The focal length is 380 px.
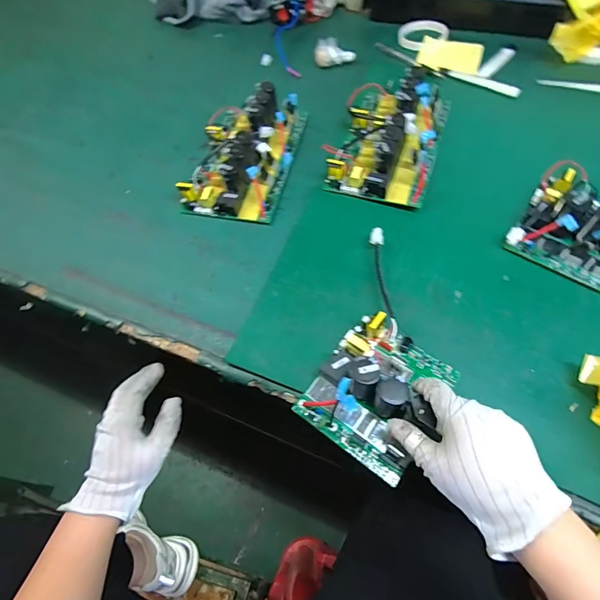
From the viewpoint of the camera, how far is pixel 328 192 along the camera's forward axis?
538 mm

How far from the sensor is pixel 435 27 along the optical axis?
73.8 centimetres

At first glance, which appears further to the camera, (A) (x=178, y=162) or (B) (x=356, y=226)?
(A) (x=178, y=162)

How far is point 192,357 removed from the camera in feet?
1.455

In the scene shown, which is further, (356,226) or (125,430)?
(356,226)

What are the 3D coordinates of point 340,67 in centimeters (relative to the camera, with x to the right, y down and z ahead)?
(7.7, -43.7, 71.2)

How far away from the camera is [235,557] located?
3.092 feet

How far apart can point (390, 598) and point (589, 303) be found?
1.336 feet

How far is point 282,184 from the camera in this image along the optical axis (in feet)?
1.846

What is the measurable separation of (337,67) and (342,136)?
0.188 meters

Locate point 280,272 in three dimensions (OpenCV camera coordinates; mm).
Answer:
(-25, -35, 489)

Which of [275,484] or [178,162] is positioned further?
[275,484]

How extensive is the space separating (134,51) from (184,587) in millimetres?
1054

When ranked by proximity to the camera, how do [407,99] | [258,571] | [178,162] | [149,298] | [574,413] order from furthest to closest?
[258,571] > [178,162] > [407,99] > [149,298] > [574,413]

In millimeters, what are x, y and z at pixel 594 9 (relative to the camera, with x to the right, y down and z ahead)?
(493, -486, 633)

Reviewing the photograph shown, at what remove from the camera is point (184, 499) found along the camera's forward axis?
39.59 inches

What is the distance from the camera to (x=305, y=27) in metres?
0.774

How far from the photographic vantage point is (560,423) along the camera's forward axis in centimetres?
37.7

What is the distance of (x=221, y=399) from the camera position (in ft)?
3.546

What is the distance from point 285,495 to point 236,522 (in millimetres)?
139

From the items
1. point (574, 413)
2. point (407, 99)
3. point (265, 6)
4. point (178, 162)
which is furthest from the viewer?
point (265, 6)

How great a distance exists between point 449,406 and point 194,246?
388 millimetres

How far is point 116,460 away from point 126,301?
195 mm
